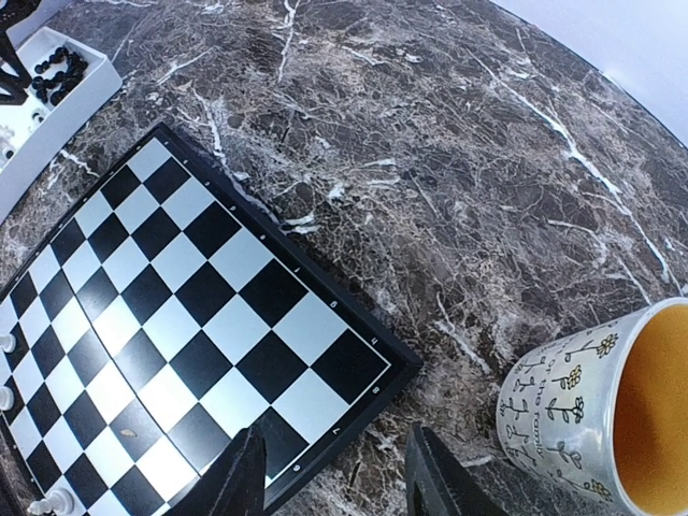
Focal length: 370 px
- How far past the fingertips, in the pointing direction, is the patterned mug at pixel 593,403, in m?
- 0.007 m
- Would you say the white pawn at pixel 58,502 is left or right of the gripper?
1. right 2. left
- 2
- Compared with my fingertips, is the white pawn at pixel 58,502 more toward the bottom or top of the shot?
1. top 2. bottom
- 2
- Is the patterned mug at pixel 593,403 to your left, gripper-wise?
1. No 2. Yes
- 1
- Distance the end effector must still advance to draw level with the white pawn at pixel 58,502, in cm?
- 1.4 cm
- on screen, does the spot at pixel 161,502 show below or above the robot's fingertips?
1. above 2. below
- 2
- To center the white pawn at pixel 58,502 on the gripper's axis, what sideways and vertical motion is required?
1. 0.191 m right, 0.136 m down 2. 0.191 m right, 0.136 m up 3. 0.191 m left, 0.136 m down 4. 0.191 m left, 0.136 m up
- 3
